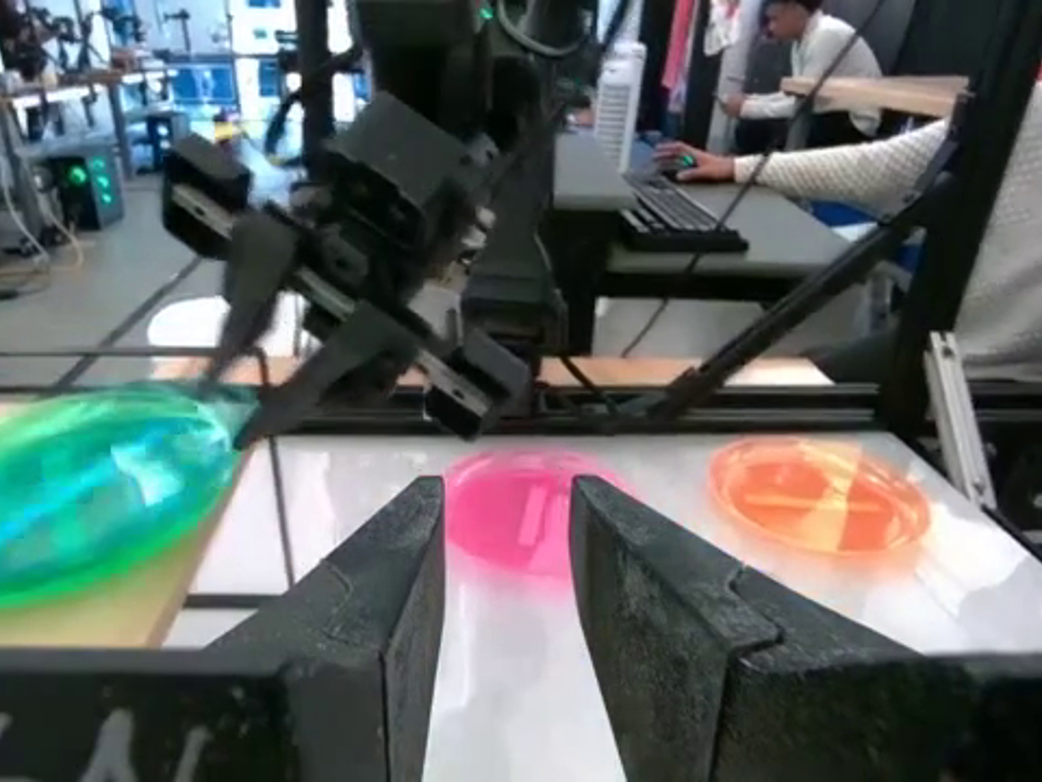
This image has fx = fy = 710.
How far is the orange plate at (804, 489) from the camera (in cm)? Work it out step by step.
True size ≈ 16.0 cm
Edges: (713, 489), (927, 504)
Apparent size = √((927 − 713)² + (504 − 489)²) = 215 px
Depth = focal length × true size ÷ apparent size = 710 × 16.0 ÷ 215 = 52.8 cm
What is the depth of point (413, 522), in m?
0.087
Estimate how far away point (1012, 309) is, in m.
1.054
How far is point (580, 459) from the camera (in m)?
0.598
